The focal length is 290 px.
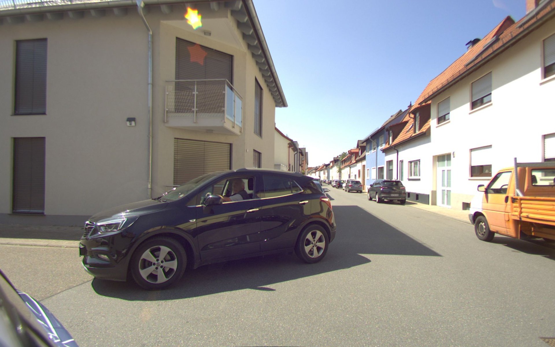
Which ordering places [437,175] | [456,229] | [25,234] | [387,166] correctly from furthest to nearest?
[387,166] → [437,175] → [456,229] → [25,234]

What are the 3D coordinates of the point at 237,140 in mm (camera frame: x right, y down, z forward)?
(-1181, -1041, 9580)

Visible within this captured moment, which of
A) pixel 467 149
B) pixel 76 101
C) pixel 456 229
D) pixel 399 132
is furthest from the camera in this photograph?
pixel 399 132

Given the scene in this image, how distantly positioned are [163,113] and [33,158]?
4247 mm

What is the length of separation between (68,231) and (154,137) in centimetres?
332

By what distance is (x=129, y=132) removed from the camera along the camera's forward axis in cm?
804

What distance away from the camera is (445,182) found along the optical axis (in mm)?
16207

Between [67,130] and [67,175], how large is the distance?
49.7 inches

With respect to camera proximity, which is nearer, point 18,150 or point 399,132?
point 18,150

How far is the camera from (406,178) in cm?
2246

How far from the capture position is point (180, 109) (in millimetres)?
8483

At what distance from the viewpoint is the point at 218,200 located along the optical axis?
4.08 meters

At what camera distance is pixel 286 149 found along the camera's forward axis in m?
25.5

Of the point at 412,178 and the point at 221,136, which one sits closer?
the point at 221,136

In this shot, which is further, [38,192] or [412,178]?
[412,178]

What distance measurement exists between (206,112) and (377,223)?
6.82 metres

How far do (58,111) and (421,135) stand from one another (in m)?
18.9

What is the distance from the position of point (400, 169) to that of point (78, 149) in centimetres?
2249

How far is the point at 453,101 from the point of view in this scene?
15.0 metres

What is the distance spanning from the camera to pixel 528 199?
5855 mm

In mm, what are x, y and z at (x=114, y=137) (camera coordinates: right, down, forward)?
(-4446, -959, 8106)

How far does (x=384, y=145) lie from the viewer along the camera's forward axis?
29.5m

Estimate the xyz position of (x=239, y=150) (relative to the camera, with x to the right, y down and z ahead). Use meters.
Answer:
(-1.13, -0.71, 9.60)
